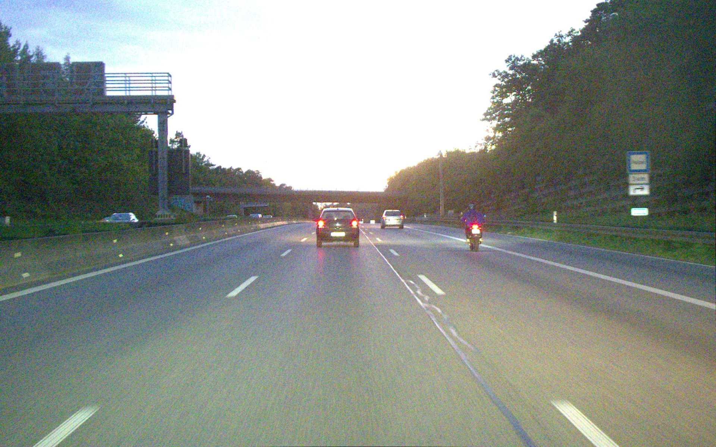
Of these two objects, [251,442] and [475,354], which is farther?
[475,354]

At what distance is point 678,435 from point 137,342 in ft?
23.1

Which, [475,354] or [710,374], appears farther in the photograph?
[475,354]

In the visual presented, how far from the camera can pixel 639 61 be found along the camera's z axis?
2465 inches

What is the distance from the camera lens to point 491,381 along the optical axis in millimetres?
10739

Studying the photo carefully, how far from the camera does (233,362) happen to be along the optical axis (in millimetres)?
12131

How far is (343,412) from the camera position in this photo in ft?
30.1

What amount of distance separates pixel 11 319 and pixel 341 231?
28997 millimetres

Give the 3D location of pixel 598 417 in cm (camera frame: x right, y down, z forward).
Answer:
(171, 139, 901)

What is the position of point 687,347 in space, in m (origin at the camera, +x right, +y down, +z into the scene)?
(3.45, 1.33, 13.30)

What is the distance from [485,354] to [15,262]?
43.6 feet

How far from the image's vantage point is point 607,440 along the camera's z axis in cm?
816

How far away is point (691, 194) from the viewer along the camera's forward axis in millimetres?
54172

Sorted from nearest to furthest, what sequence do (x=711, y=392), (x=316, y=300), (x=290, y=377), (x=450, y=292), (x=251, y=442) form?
(x=251, y=442) < (x=711, y=392) < (x=290, y=377) < (x=316, y=300) < (x=450, y=292)

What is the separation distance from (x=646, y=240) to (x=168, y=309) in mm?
29235

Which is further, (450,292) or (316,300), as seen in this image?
(450,292)

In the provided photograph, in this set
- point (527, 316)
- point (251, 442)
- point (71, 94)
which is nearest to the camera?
point (251, 442)

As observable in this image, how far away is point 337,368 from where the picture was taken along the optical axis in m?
11.7

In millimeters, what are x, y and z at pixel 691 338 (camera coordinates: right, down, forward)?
(3750, 1321, 14266)

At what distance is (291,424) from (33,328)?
24.6 feet

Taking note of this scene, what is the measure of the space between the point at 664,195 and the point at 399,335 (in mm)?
46234

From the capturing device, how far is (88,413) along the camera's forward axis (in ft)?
30.2

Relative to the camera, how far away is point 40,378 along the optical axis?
36.2ft
